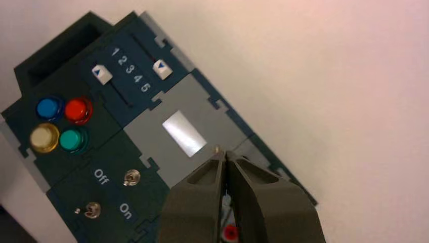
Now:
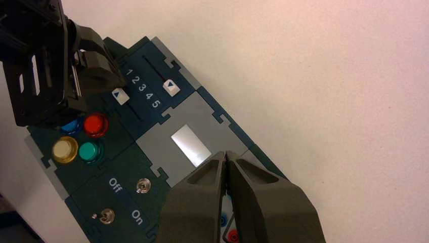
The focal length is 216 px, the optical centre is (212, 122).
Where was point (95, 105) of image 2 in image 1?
[77, 88]
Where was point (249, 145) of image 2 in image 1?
[248, 134]
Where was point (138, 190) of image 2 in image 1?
[126, 182]
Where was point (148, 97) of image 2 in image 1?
[136, 80]
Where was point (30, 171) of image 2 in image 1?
[12, 160]
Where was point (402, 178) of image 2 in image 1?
[408, 169]
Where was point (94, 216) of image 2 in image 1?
[77, 210]
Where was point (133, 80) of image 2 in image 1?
[120, 61]
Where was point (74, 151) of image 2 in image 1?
[54, 140]
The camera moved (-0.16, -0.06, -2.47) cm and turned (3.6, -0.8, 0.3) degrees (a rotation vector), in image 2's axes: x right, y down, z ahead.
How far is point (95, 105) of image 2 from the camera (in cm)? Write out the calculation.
Same point in image 1: (77, 88)
Lens distortion: small
With the camera's turn undone = (77, 88) rotated by (-3.6, 0.8, -0.3) degrees = (82, 103)
Disparity in x = 82 - 95 = -13 px
Pixels from centre = 82 - 212 = -130 px
Depth = (focal length * move right - pixels from centre * move ahead) / disparity = (216 * (-0.16) - (-130) * (-2.47)) / (-13) = (-34.56 - 321.1) / (-13) = -355.66 / (-13) = 27.4 cm
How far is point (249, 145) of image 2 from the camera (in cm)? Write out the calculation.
Same point in image 1: (248, 134)
Lens distortion: small
With the camera's turn undone = (248, 134) rotated by (-3.6, 0.8, -0.3) degrees = (251, 148)
Disparity in y = 148 - 145 = 3 px, too small to triangulate
Depth: about 25.4 cm
